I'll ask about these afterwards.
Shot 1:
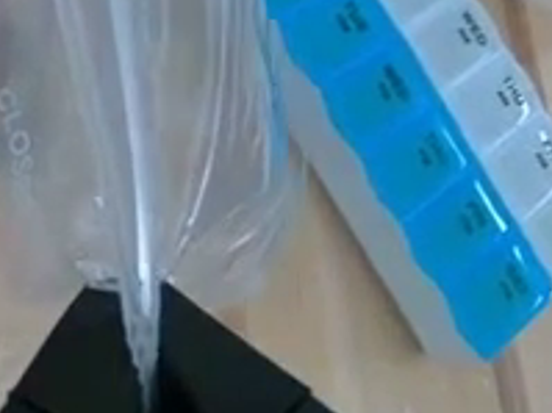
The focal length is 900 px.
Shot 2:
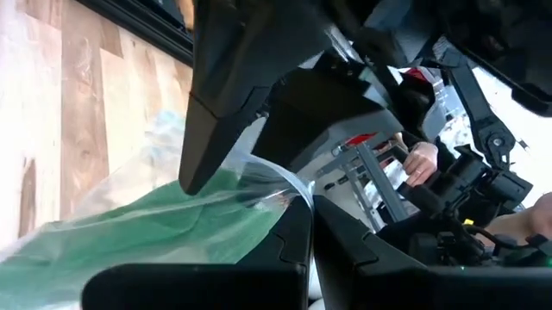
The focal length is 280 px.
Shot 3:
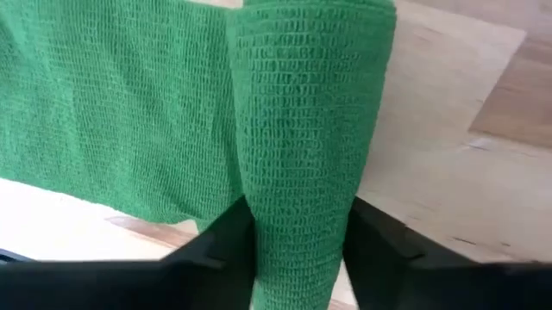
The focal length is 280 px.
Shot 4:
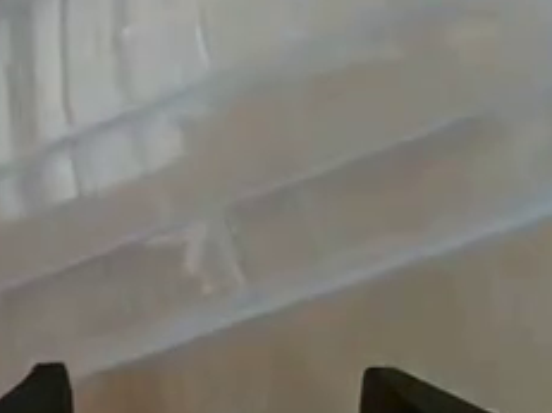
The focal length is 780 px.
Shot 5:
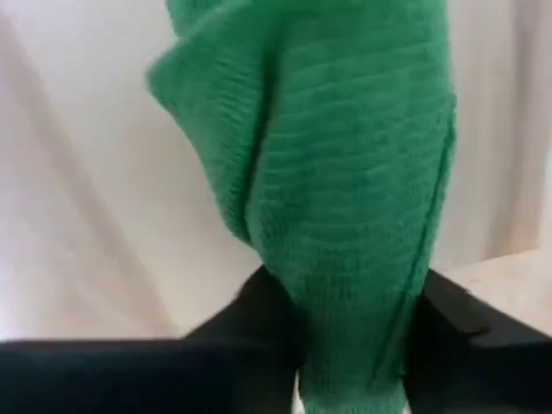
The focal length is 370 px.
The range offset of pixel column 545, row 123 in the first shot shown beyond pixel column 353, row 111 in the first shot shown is 5.0 cm.
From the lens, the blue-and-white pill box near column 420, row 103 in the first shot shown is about 33.4 cm away.
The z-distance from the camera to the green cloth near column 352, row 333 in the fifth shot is 8.0 cm.
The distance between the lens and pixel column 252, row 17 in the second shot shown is 7.9 cm.
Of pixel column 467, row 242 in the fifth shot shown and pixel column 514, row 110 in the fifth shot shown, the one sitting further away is pixel column 467, row 242 in the fifth shot shown.
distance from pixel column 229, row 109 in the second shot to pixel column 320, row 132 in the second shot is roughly 4.5 cm
